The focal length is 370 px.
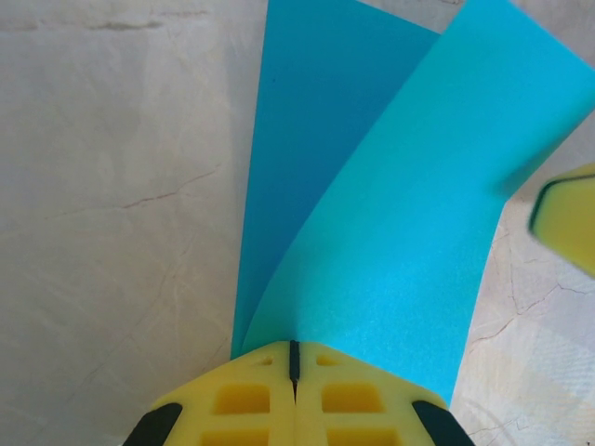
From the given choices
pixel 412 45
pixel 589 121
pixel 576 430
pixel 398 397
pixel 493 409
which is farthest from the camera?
pixel 576 430

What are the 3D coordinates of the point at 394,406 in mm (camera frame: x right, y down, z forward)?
(17, 31, 61)

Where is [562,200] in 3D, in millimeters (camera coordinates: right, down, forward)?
(66, -6, 89)

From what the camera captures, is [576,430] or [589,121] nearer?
[589,121]

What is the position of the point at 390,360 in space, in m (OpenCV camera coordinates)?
(0.032, 0.044, 0.118)

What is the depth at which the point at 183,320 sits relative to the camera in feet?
0.245

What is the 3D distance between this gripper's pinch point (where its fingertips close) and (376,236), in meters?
0.039

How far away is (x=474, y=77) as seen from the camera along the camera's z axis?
9.7cm

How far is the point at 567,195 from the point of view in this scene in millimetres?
88

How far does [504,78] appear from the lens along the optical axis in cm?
10.4

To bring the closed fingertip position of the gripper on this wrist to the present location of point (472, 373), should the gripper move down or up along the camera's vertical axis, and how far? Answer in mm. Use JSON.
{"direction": "down", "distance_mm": 29}

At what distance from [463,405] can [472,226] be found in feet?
0.307

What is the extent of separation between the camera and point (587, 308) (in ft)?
0.705

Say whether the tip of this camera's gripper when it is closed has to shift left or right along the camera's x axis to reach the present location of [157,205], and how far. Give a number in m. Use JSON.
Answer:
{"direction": "left", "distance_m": 0.025}

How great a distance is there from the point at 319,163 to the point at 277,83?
1.9 centimetres

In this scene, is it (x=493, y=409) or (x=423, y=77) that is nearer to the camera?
(x=423, y=77)

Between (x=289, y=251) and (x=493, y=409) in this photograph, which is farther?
(x=493, y=409)

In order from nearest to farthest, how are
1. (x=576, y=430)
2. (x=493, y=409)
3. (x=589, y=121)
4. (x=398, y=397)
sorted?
1. (x=398, y=397)
2. (x=589, y=121)
3. (x=493, y=409)
4. (x=576, y=430)

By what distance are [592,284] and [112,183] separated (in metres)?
0.255

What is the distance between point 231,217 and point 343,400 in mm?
42

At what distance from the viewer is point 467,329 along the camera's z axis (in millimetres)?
140

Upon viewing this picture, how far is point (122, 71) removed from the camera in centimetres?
5.6

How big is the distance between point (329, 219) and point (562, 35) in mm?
103

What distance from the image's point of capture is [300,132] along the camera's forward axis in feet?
0.248

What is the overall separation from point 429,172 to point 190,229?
6.6cm

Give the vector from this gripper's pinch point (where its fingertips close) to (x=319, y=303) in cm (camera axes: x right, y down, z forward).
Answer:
(0.6, -1.5, 0.0)

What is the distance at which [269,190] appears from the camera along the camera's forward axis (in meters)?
0.076
